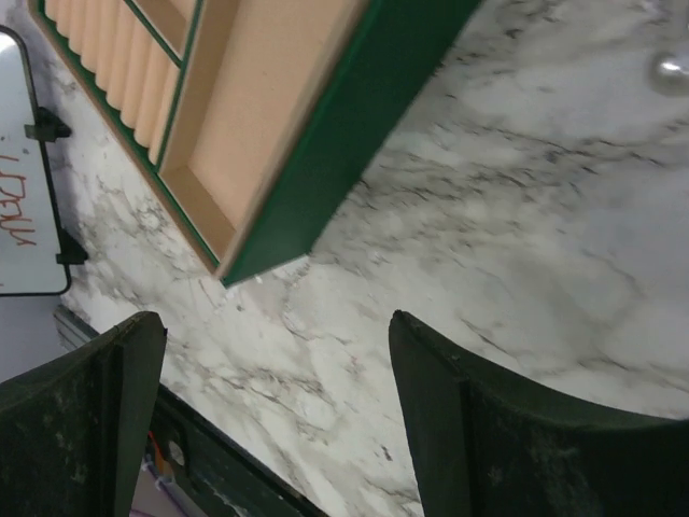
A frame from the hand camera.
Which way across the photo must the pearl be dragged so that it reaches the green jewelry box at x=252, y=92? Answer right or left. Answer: left
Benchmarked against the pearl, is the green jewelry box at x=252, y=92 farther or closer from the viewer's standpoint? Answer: farther
